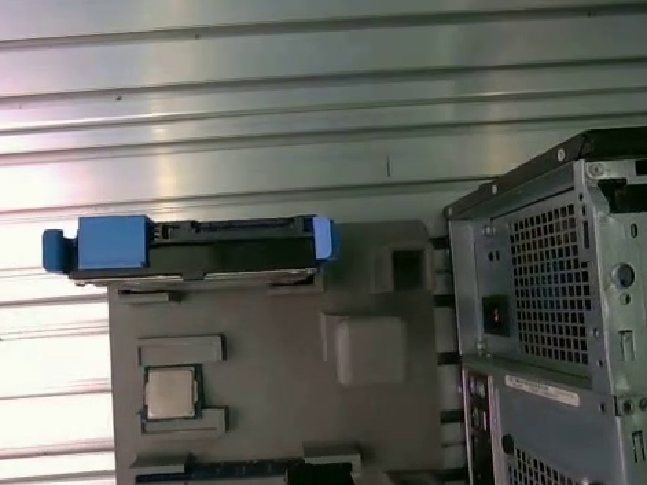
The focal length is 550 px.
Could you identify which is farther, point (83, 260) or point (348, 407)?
point (348, 407)

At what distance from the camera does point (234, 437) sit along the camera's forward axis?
350mm

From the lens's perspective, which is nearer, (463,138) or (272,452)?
(272,452)

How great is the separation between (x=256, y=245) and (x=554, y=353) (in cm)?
16.4

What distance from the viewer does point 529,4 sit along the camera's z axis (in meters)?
0.412

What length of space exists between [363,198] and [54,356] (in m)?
0.237

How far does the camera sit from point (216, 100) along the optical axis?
382 mm

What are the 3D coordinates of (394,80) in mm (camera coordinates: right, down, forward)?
(50, -113, 396)

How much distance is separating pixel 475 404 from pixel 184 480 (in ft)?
0.622

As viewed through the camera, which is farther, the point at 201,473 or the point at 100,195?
the point at 100,195

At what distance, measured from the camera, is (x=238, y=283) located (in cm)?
35.8

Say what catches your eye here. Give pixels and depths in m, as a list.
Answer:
- disk (194, 246): 0.215 m
- small chip (172, 393): 0.340 m

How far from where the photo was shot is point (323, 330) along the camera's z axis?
36.3 cm

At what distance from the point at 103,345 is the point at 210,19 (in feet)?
0.782

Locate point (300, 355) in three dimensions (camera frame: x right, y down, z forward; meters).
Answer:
(-0.016, 0.075, 0.361)

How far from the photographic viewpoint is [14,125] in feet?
1.201

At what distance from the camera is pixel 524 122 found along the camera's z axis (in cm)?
40.3

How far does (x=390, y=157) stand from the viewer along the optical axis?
39.0 centimetres
